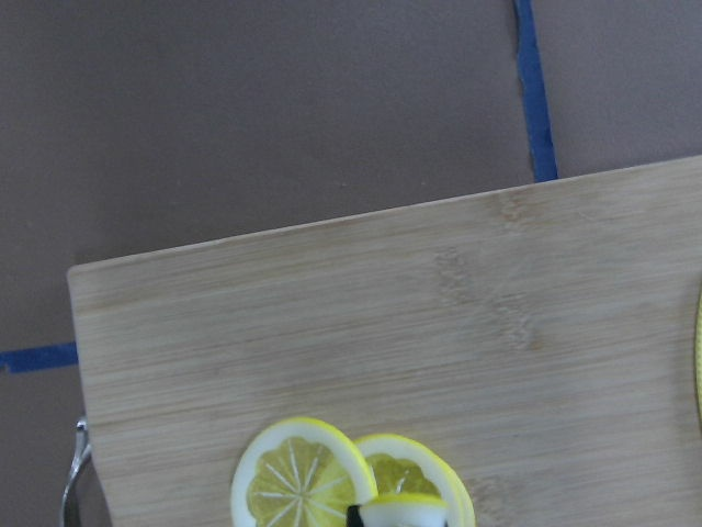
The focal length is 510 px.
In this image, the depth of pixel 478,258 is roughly two hundred thirteen millimetres.
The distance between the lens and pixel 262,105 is two hundred thirty millimetres.
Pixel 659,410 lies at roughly two hundred ten millimetres from the camera.
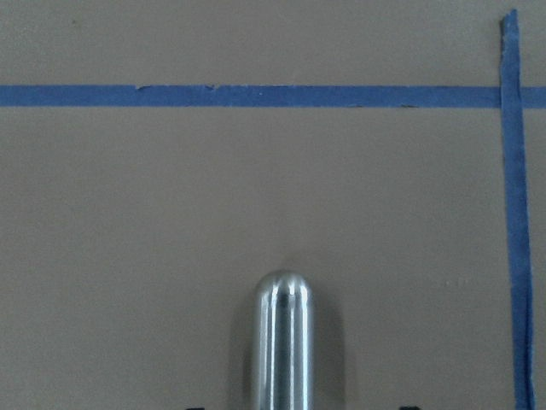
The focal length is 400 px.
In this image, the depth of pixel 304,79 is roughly one hundred seventy-seven millimetres.
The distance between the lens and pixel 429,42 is one hundred seventy-nine millimetres.
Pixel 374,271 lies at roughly one hundred seventy-one millimetres from the camera.
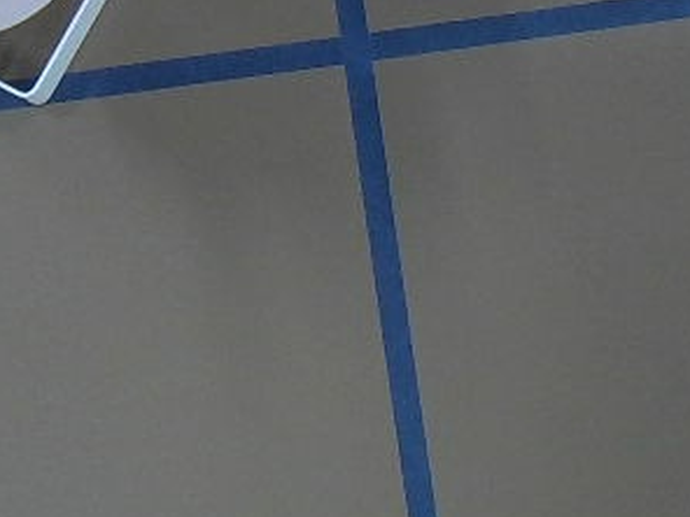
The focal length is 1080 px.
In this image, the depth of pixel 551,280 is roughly three hundred seventy-seven millimetres.
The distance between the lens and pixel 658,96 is three hundred seventy-eight millimetres.
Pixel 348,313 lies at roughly three hundred seventy-nine millimetres from the camera.
